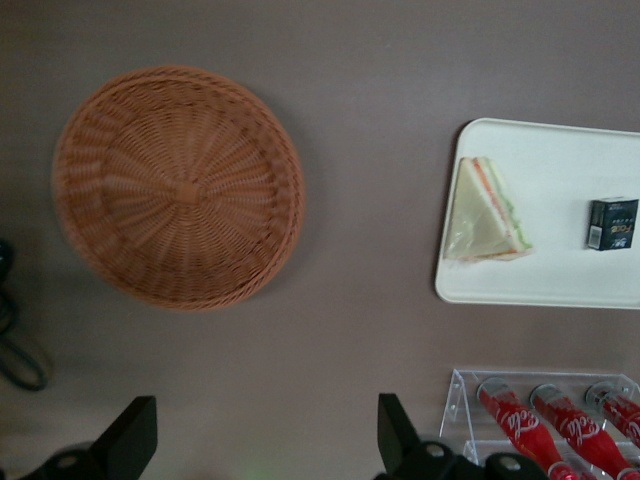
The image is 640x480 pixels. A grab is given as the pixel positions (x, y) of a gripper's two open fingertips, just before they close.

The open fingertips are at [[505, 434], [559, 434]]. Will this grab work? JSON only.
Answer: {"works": true}

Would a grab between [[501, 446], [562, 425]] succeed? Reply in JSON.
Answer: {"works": true}

